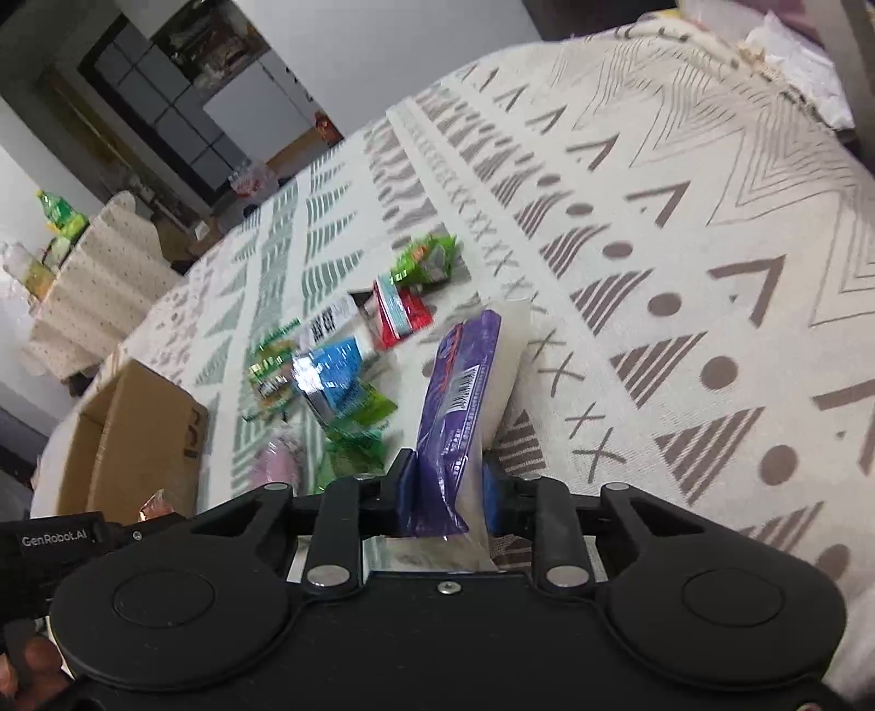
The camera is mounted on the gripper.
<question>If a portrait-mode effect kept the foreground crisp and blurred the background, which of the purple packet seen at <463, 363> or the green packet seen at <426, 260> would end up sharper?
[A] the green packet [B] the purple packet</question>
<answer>B</answer>
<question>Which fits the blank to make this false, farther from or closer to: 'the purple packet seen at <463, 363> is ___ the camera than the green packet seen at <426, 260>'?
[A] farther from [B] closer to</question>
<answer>A</answer>
